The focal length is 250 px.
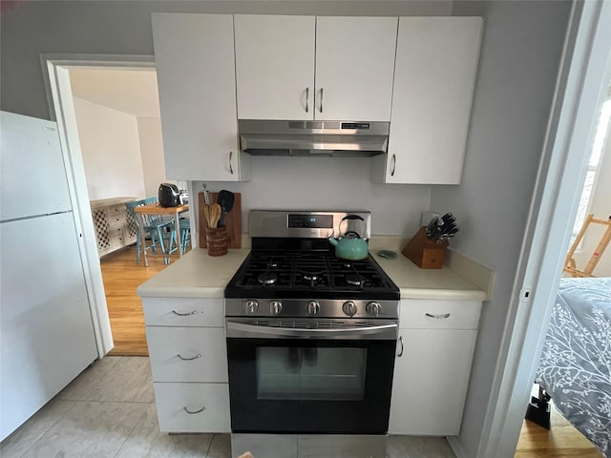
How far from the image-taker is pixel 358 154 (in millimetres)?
1517

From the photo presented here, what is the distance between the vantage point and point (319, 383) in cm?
120

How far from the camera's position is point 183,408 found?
1.28 m

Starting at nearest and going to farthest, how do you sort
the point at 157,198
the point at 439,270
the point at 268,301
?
the point at 268,301, the point at 439,270, the point at 157,198

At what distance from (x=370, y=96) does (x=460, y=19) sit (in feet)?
1.73

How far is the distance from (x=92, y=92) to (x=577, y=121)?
211 inches

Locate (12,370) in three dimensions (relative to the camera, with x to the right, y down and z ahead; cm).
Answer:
(-157, 76, 135)

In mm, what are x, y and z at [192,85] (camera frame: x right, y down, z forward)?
(-572, -727, 1271)

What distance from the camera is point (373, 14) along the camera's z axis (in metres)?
1.47

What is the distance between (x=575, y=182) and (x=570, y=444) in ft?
4.93

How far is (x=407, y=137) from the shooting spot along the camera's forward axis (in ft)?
4.31

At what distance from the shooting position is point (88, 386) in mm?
1721

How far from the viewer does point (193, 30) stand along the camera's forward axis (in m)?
1.21

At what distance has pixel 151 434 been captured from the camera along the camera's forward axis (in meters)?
1.42

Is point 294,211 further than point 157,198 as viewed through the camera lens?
No

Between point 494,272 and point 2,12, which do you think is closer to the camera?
point 494,272

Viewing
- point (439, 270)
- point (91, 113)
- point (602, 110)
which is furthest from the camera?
point (91, 113)

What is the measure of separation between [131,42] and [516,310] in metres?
2.45

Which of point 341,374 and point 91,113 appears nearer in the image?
point 341,374

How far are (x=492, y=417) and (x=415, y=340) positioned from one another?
45 cm

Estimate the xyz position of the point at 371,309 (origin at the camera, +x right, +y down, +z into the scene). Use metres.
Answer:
(0.29, 0.35, 1.10)

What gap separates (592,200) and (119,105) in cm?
739

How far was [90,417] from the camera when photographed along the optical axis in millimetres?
1511
